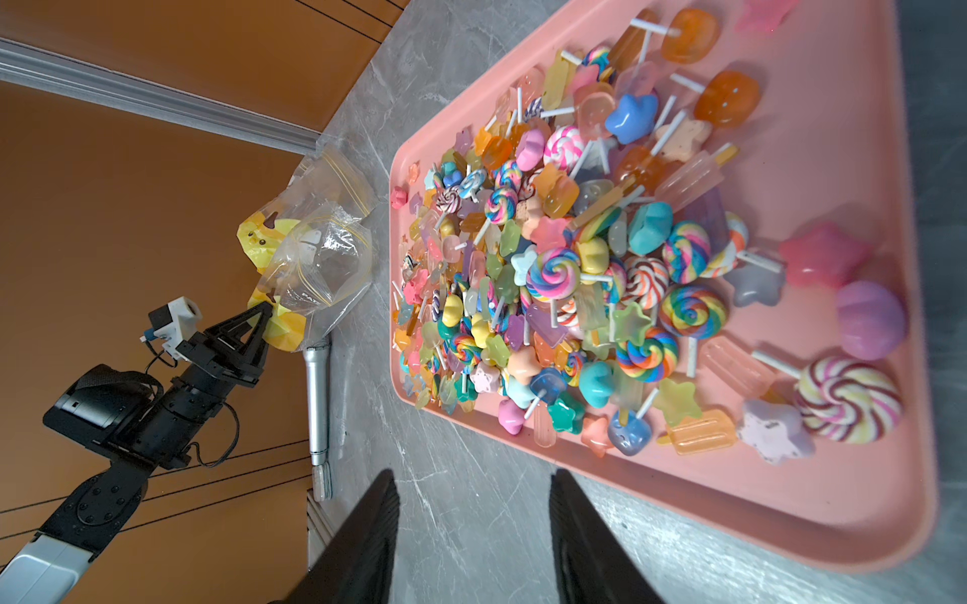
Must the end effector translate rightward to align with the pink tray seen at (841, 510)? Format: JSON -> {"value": true}
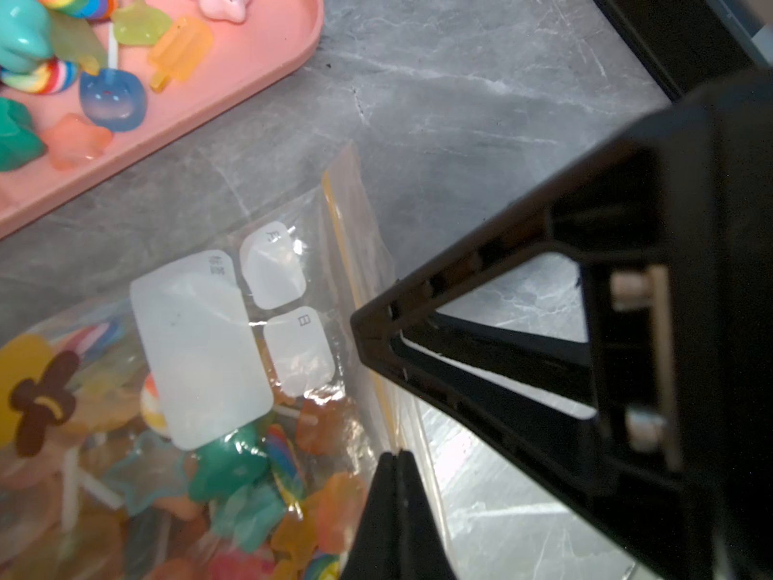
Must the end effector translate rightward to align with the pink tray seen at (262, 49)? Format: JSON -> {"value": false}
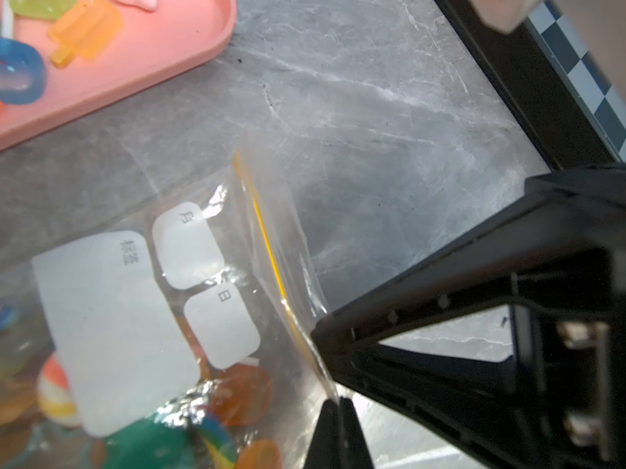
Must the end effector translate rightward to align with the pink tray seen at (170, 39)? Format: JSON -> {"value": false}
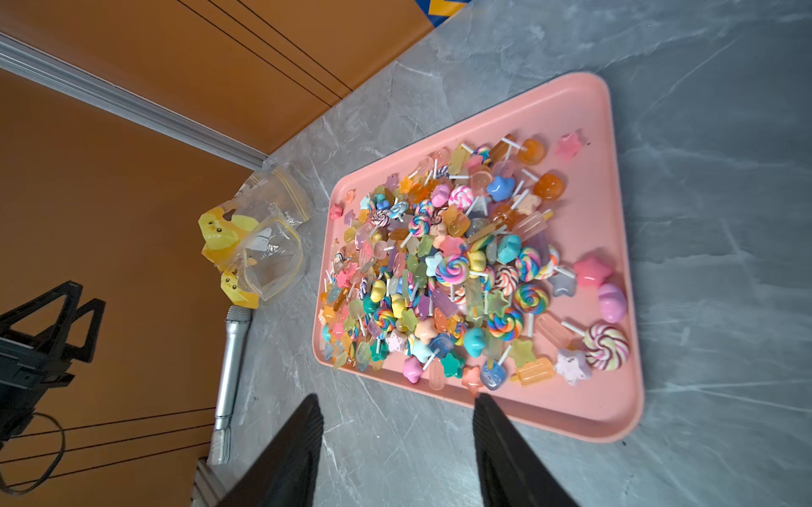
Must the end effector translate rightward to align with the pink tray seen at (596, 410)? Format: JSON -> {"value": true}
